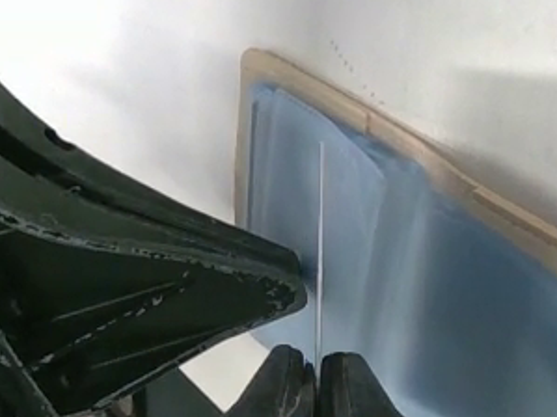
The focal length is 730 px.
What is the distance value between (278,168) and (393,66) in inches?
2.19

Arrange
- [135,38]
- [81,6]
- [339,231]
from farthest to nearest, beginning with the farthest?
[81,6] → [135,38] → [339,231]

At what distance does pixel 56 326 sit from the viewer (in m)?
0.200

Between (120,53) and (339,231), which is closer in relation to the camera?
(339,231)

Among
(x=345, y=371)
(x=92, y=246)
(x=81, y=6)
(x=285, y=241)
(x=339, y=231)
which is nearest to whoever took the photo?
(x=345, y=371)

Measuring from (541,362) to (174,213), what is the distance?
0.107m

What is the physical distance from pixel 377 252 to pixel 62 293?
0.278 feet

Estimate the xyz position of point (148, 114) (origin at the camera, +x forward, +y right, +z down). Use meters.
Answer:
(0.321, -0.055, -0.039)

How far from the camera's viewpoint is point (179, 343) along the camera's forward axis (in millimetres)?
215

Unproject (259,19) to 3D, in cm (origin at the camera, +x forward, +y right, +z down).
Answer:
(23.2, -0.5, -5.8)

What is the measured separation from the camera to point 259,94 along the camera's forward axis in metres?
0.235

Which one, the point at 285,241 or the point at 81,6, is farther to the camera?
the point at 81,6

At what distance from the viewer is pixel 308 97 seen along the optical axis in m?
0.220

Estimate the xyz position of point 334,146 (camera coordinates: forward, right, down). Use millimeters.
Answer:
(203, 16, -17)

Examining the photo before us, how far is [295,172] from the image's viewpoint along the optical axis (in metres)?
0.221

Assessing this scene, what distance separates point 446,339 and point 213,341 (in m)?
0.071

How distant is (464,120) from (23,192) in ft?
0.345

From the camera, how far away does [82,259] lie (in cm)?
19.3

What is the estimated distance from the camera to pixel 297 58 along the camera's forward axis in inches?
8.70

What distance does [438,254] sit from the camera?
17.9 centimetres

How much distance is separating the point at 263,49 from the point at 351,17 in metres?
0.045

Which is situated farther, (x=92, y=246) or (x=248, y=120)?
(x=248, y=120)

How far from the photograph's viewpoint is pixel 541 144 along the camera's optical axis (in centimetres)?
15.4
